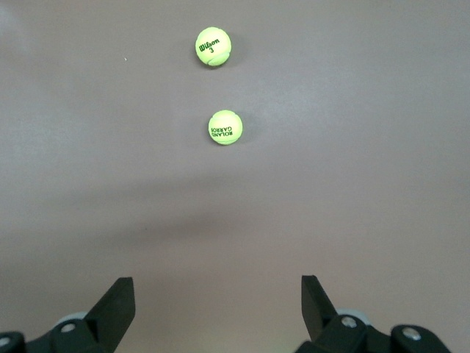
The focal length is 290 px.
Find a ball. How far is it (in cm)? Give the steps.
Pixel: (213, 42)
Edge pixels: (195, 46), (230, 46)
Size in pixels = 230 - 195 = 35 px
Physical size ≈ 6.7 cm
Distance from the camera = focal length · physical size / size in pixels = 290 · 6.7 / 35 = 55.5 cm
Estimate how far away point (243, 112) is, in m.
0.603
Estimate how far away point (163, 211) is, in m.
0.631
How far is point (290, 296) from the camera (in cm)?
65.9
